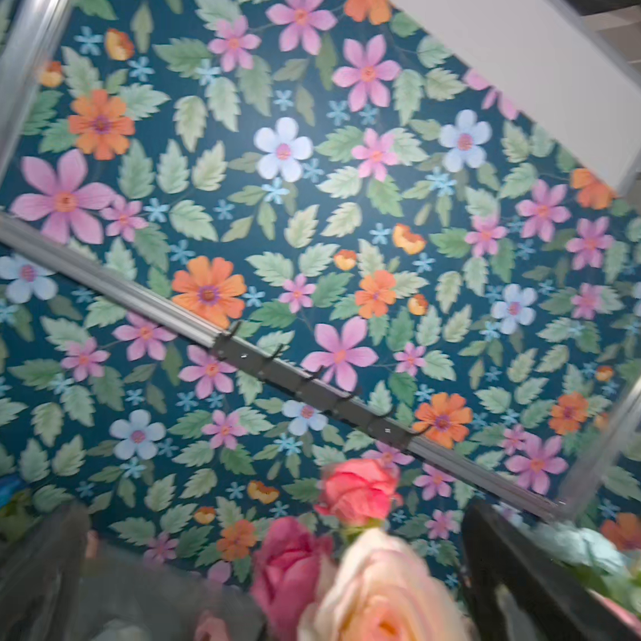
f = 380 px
Pointing the fingers straight at the hot pink rose at column 292, row 561 calls for a shift of 0.6 centimeters to the right and 10.5 centimeters down.
The gripper's remaining advance to be level with the hot pink rose at column 292, row 561 is 5.2 centimeters.
